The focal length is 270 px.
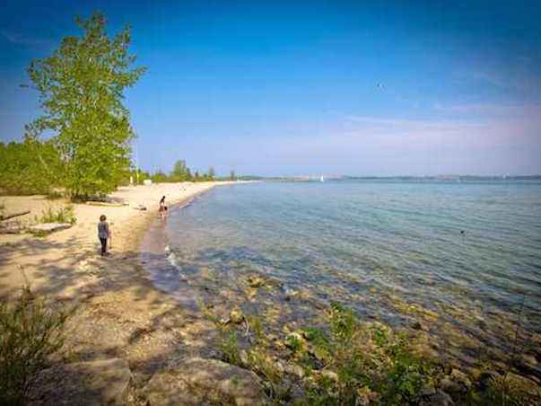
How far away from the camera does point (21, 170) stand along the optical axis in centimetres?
3204

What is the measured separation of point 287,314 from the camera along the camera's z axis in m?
8.53

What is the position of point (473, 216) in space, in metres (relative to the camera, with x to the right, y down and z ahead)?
(24.45, 1.72, 32.42)

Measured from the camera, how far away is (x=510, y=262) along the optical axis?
15.1 meters

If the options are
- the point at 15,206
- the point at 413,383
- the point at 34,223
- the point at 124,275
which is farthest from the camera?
the point at 15,206

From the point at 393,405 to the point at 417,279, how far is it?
31.2 feet

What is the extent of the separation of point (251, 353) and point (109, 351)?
2.92 meters

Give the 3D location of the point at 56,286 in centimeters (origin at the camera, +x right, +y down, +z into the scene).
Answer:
(-665, 262, 826)

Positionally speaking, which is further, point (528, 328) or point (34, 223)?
point (34, 223)

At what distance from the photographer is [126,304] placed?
7941 mm

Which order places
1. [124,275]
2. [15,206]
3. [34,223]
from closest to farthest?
[124,275]
[34,223]
[15,206]

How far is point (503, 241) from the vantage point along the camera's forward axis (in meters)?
20.1

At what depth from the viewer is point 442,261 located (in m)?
15.2

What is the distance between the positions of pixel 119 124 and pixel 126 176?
5.86 m

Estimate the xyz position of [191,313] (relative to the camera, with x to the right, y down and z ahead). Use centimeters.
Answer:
(-235, 331, 794)

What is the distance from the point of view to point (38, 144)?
88.1ft

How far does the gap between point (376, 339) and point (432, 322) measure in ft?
9.23

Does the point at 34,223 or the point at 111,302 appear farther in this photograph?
the point at 34,223

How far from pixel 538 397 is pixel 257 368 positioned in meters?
5.81

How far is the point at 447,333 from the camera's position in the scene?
7901 millimetres

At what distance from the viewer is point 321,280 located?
1183 centimetres

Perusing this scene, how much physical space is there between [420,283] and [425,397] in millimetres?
7726

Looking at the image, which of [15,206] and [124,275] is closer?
[124,275]
